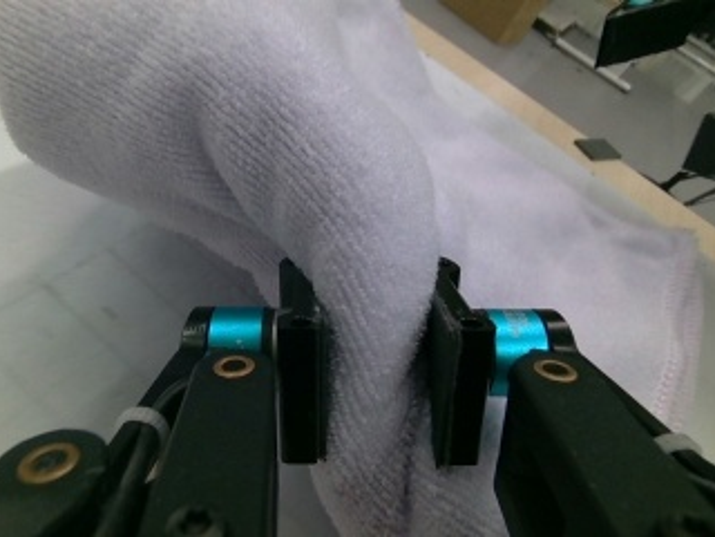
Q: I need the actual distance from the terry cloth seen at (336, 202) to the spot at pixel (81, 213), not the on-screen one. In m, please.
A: Roughly 0.096 m in a straight line.
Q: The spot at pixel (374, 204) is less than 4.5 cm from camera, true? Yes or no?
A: No.
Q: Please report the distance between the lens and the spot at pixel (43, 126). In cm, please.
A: That's 8.1 cm.
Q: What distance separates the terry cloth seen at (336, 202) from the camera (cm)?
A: About 7.8 cm.
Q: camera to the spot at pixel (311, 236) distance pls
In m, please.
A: I'd say 0.080 m.
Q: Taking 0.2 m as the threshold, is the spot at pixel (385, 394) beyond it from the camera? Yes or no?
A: No.
